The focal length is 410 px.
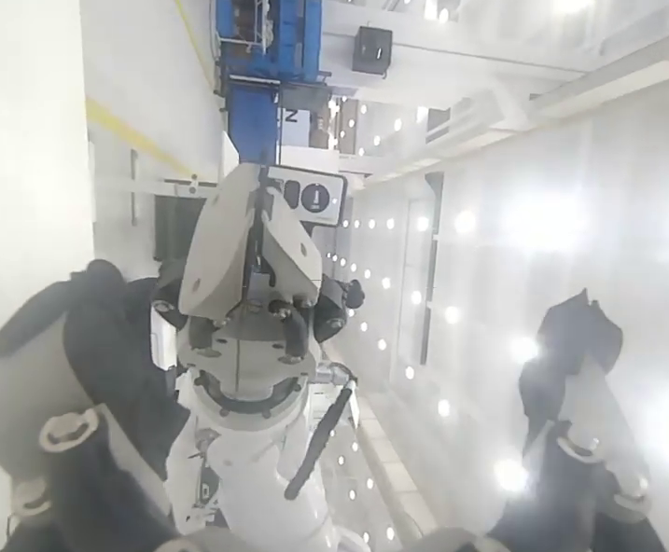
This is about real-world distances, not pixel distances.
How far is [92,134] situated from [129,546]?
98.65 inches

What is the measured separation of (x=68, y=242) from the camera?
18.91 inches

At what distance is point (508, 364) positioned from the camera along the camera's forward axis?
16.020 feet

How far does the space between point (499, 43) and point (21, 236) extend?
6.077 meters

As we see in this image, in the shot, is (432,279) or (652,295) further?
(432,279)

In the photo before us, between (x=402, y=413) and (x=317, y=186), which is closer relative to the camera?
(x=317, y=186)

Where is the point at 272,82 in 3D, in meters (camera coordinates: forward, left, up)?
(5.585, 0.802, 2.521)

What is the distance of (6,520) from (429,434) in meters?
6.051

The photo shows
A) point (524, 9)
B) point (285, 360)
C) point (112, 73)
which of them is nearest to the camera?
point (285, 360)

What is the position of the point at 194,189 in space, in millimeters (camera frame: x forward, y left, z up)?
(2199, 726, 442)

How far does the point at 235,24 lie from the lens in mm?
5300

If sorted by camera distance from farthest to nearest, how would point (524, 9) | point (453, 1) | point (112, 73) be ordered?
point (453, 1), point (524, 9), point (112, 73)

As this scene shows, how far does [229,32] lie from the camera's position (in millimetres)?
5315

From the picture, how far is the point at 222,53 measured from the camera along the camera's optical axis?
535.0 centimetres

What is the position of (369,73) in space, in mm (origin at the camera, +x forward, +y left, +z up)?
(5831, -495, 2772)

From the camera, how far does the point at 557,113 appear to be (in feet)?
15.928

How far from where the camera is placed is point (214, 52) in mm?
5227

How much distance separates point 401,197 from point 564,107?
2647mm

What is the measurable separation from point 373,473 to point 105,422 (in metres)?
6.554

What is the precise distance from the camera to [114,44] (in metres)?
2.424

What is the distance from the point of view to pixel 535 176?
5027mm

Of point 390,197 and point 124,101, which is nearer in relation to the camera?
point 124,101

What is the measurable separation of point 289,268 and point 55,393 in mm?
84
